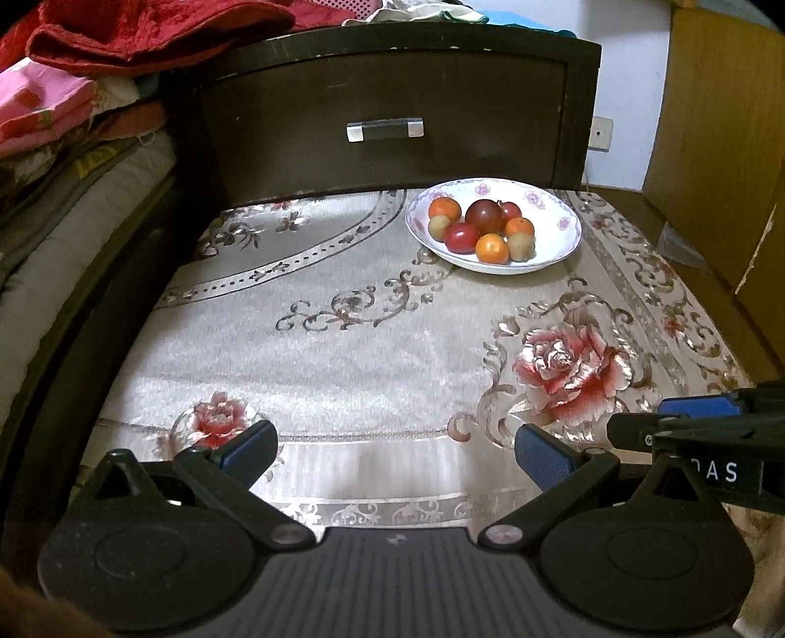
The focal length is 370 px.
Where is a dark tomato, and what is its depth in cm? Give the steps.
Position in the image: (484, 216)
Edge pixels: (464, 217), (503, 217)
Span in pixels = 503 − 464 = 39 px
Real span ≈ 3.9 cm
Distance = focal length × real span / span in pixels = 370 × 3.9 / 39 = 37.0 cm
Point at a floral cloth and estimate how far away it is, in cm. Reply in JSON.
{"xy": [368, 343], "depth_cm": 28.8}
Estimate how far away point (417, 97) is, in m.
0.360
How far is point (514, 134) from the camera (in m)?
0.394
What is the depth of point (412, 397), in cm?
25.1
